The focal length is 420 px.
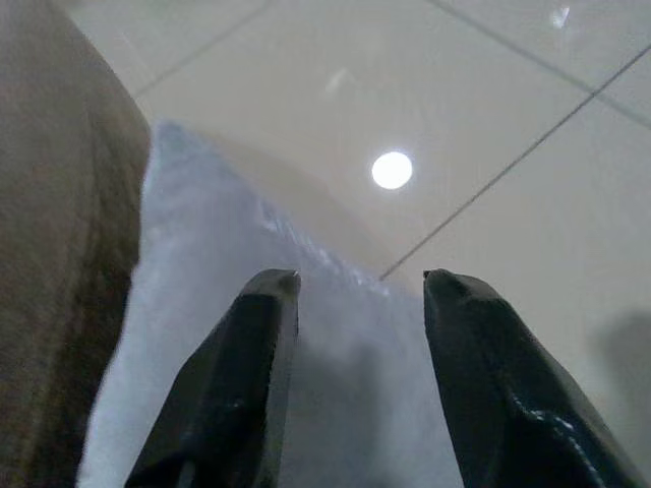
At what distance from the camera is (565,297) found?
470 mm

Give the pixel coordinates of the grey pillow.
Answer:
(212, 266)

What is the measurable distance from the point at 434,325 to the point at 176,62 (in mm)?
751

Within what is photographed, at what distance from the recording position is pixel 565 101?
570 mm

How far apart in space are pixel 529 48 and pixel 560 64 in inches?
2.05

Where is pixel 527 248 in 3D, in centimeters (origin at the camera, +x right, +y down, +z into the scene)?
(24.1, 0.2, 49.8)

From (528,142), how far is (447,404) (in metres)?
0.562

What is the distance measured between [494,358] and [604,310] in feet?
1.601

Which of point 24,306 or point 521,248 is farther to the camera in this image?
point 521,248

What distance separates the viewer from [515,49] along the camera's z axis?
2.008 ft

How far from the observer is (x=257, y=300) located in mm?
78

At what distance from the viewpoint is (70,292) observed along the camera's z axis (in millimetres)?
185

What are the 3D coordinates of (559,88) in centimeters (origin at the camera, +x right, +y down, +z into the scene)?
(32.7, -22.3, 57.8)

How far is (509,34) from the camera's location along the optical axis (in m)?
0.624

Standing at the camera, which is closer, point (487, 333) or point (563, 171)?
point (487, 333)

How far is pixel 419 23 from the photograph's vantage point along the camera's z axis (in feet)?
2.144

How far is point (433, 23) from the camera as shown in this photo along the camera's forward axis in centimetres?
65.0

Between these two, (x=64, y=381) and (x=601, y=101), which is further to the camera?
(x=601, y=101)
